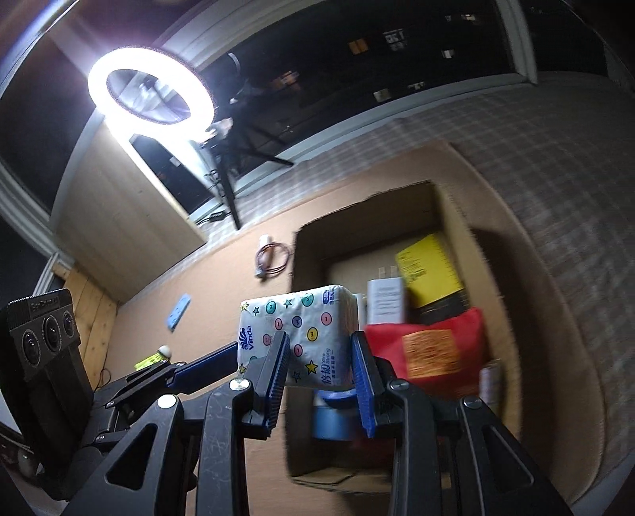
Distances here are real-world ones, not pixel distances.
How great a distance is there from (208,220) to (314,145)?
33.8cm

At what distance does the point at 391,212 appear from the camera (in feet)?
0.825

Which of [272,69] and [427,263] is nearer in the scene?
[427,263]

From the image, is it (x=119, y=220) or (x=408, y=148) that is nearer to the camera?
(x=408, y=148)

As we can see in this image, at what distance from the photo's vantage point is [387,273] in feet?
0.851

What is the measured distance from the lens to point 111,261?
0.575 meters

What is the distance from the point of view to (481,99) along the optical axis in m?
0.340

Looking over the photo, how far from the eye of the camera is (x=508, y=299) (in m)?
0.181

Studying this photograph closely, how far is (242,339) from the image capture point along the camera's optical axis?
0.137 m

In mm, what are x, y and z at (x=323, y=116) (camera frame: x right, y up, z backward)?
(11, 366, -476)

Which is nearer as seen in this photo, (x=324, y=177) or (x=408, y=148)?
(x=408, y=148)

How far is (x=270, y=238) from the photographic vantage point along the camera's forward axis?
38.8 centimetres

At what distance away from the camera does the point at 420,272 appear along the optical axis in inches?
9.33

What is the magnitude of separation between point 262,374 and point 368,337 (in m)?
0.128

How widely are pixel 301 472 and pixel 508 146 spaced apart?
1.621ft

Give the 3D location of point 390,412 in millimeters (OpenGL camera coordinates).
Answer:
(23, -44, -67)

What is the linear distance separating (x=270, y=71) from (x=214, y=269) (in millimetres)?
446
